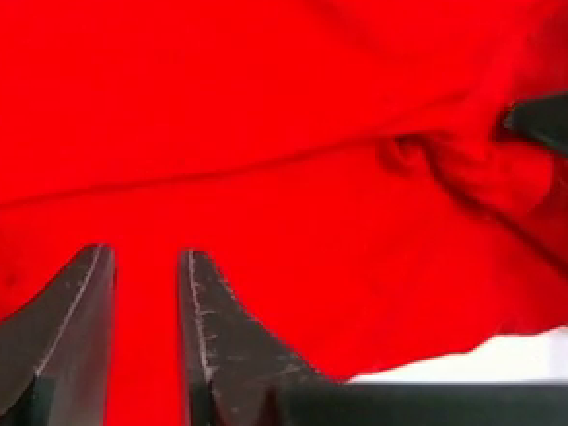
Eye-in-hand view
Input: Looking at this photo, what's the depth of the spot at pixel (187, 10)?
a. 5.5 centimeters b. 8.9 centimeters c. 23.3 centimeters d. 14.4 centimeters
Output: c
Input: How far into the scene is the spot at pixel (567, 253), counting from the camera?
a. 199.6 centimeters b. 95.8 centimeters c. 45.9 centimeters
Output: c
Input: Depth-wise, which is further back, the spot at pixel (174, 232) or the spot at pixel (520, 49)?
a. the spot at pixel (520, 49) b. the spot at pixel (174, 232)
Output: a
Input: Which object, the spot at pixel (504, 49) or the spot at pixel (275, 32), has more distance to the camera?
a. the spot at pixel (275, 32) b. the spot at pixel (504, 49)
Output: b
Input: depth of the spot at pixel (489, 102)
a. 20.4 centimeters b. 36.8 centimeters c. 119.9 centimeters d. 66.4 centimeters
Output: b
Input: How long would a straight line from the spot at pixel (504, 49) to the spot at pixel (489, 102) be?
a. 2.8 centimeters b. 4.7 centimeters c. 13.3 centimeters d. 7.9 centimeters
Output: a
